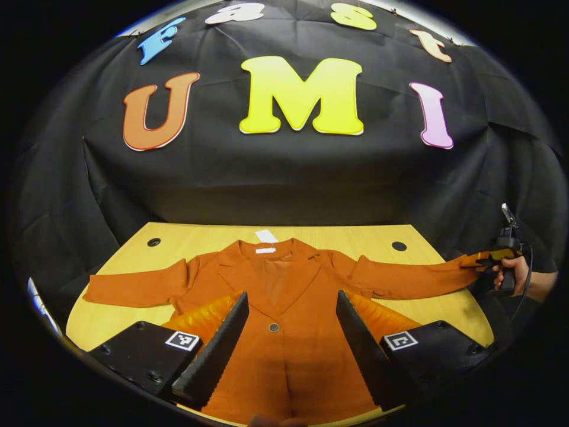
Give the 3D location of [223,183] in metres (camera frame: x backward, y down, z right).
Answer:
(-0.566, -0.106, -0.193)

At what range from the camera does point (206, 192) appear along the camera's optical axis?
587 millimetres

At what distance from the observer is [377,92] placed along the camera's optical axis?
1.319 feet

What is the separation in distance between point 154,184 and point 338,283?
693 millimetres

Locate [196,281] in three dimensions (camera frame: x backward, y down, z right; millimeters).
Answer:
(-418, 193, -227)

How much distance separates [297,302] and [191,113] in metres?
0.64

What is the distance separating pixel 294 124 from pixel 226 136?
196 millimetres

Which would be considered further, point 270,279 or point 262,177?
point 262,177

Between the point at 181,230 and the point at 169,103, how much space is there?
1.746 ft

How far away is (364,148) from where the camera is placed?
0.48 m

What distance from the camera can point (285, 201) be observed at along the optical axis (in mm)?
610

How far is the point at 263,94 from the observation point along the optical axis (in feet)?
1.41

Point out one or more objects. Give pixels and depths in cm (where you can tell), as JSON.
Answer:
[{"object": "wooden table", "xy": [197, 238], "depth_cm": 62.2}, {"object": "white tag", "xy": [266, 238], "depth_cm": 61.3}, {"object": "orange jacket", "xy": [287, 350], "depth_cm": 23.2}, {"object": "sleeve", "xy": [138, 288]}]

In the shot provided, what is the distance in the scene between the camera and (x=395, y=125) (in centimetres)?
44.4

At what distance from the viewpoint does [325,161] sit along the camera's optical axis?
20.53 inches

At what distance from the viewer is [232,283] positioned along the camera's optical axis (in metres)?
0.41

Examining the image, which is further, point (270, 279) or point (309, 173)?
point (309, 173)
